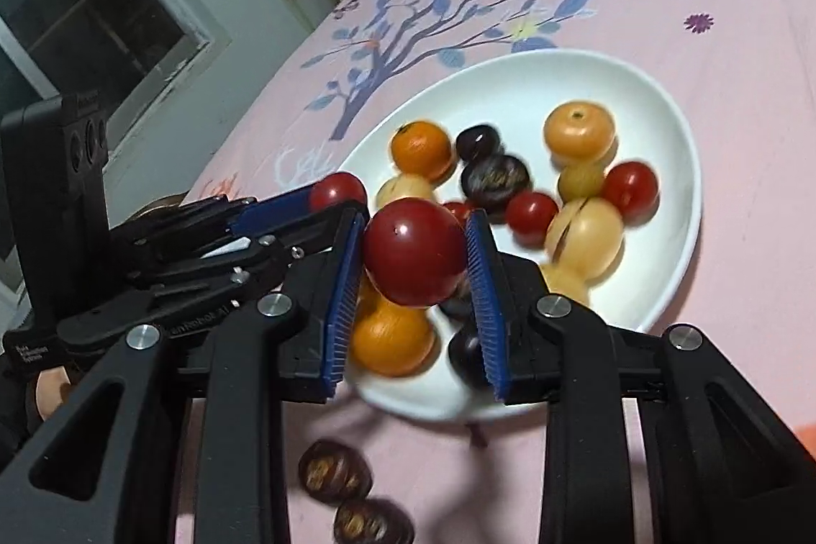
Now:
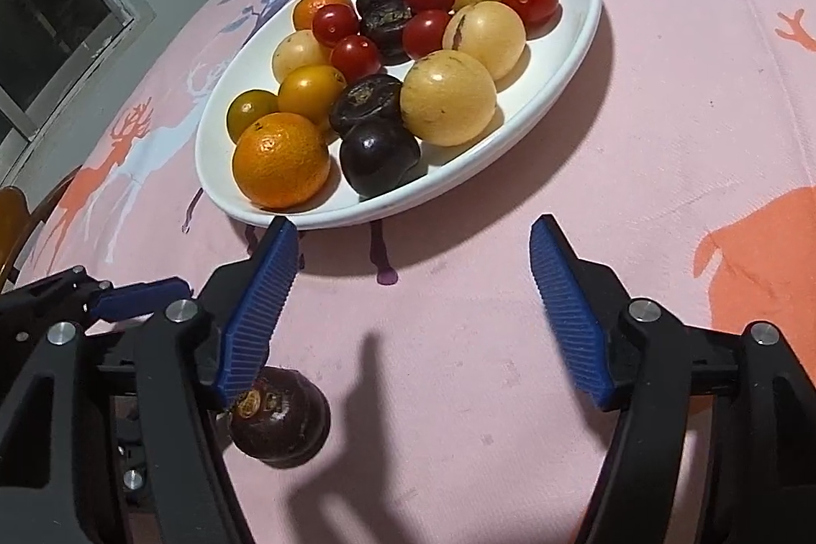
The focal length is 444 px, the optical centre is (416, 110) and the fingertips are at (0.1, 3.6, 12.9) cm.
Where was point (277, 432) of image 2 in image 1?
out of view
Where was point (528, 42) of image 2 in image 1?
[625, 235]
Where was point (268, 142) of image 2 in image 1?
[382, 330]
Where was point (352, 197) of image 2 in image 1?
[455, 389]
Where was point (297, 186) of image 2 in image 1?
[405, 361]
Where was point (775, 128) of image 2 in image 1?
out of view
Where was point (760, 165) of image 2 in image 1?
[794, 395]
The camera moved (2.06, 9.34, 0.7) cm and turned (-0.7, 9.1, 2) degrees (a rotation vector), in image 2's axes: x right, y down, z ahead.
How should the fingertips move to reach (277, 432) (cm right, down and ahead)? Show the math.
Match in image 1: out of view, so can't triangulate
Depth ≈ 11.5 cm
Right of the camera ≈ -4.7 cm
Down from the camera ≈ 10.8 cm
Offset = (right, down, depth) - fingertips = (-4.7, 10.8, 11.5) - (0.1, 3.6, 12.9) = (-4.8, 7.2, -1.4) cm
Between the fingers? no
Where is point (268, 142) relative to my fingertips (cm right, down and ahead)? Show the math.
Match in image 1: (382, 330)
Lens distortion: too large to triangulate
Depth ≈ 19.0 cm
Right of the camera ≈ -6.6 cm
Down from the camera ≈ 1.4 cm
Offset = (right, down, depth) - fingertips = (-6.6, 1.4, 19.0) - (0.1, 3.6, 12.9) = (-6.7, -2.2, 6.1) cm
Between the fingers? no
